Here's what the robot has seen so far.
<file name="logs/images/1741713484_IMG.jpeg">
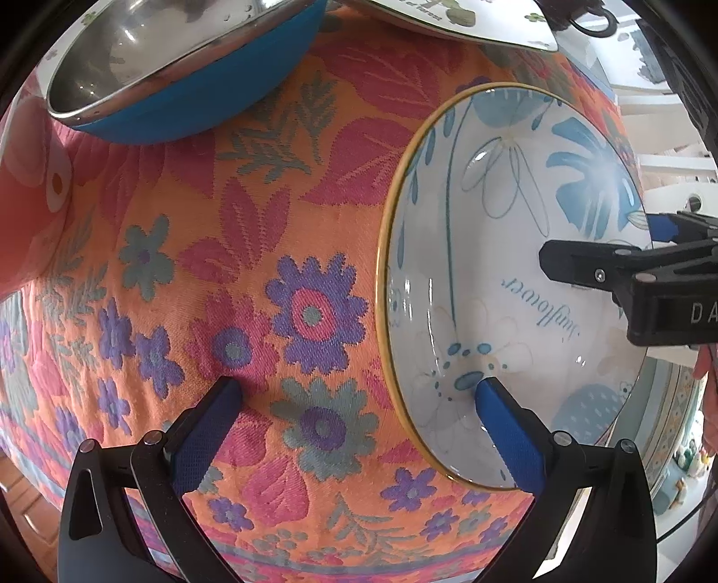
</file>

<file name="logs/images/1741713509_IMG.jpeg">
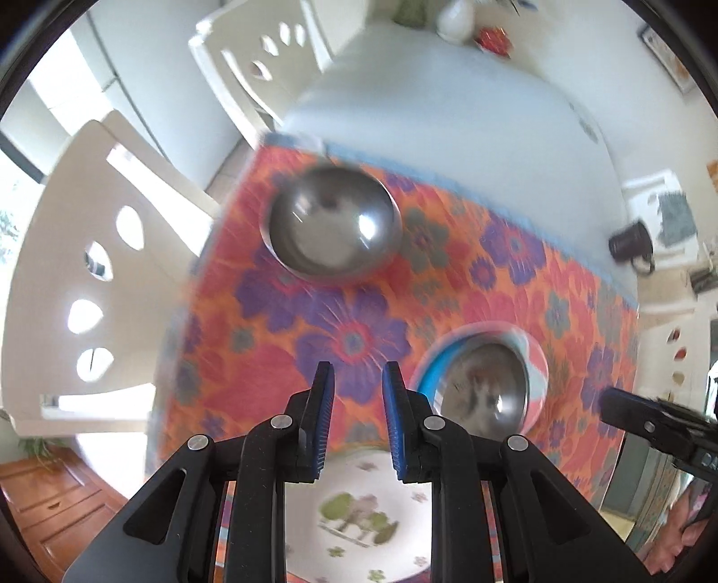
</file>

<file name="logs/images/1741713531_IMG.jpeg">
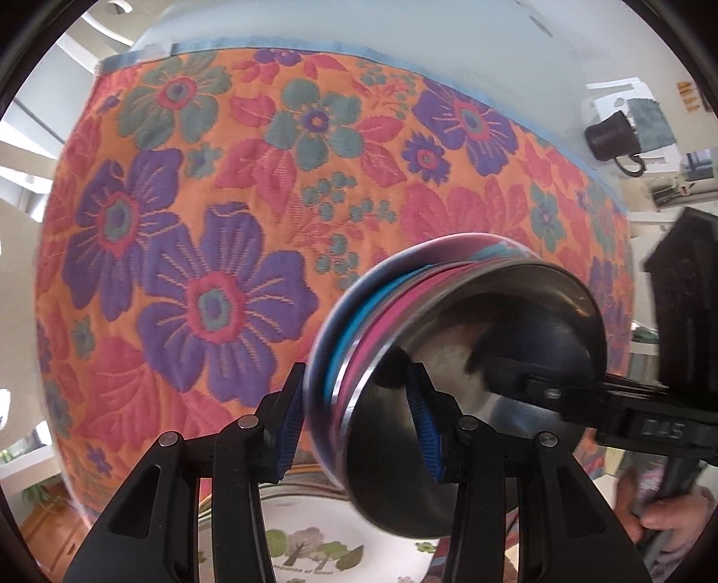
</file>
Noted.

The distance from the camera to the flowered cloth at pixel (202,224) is fourteen centimetres.
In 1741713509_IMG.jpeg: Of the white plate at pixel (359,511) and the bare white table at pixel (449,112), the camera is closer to the white plate.
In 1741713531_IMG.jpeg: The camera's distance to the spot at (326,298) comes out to sixteen centimetres.
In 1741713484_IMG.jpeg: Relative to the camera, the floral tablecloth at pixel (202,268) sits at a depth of seventeen centimetres.
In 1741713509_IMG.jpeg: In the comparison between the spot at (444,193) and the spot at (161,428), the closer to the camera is the spot at (161,428).
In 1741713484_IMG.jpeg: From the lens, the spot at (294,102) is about sixteen centimetres away.
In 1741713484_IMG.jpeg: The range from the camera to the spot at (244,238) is seventeen centimetres.
